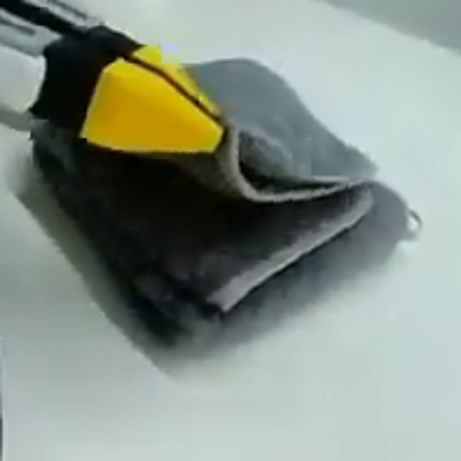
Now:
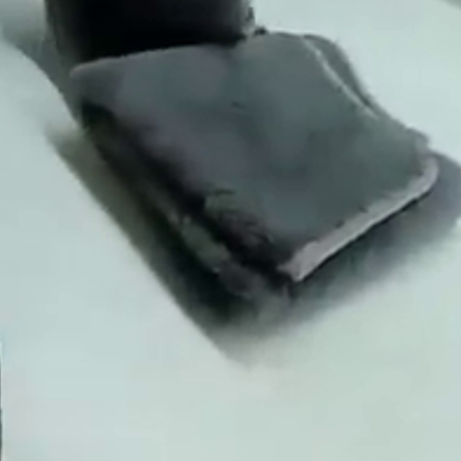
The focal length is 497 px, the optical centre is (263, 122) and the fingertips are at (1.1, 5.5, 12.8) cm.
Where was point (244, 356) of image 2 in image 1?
[187, 380]
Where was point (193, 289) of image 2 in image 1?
[137, 318]
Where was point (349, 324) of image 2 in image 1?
[283, 348]
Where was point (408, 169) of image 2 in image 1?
[342, 199]
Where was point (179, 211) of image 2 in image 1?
[118, 246]
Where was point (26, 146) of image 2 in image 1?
out of view
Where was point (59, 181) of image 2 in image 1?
[16, 220]
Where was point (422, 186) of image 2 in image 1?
[355, 214]
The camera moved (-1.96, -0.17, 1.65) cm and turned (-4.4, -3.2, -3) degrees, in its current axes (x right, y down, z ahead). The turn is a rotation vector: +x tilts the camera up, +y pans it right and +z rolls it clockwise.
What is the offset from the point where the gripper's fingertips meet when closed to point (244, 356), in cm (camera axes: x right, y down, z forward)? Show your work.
Same point in image 1: (187, 380)
Lens distortion: too large to triangulate
Depth by eye: about 17.7 cm
Right of the camera: about -0.7 cm
Down from the camera: about 9.1 cm
Offset = (right, down, depth) - fingertips = (-0.7, 9.1, 17.7) - (1.1, 5.5, 12.8) = (-1.8, 3.6, 4.9) cm
Is that point where the fingertips would close? no
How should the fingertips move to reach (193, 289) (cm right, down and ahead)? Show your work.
Same point in image 1: (137, 318)
Lens distortion: too large to triangulate
Depth by eye: about 20.2 cm
Right of the camera: about -3.0 cm
Down from the camera: about 7.1 cm
Offset = (right, down, depth) - fingertips = (-3.0, 7.1, 20.2) - (1.1, 5.5, 12.8) = (-4.1, 1.6, 7.4) cm
Is that point where the fingertips would close? no
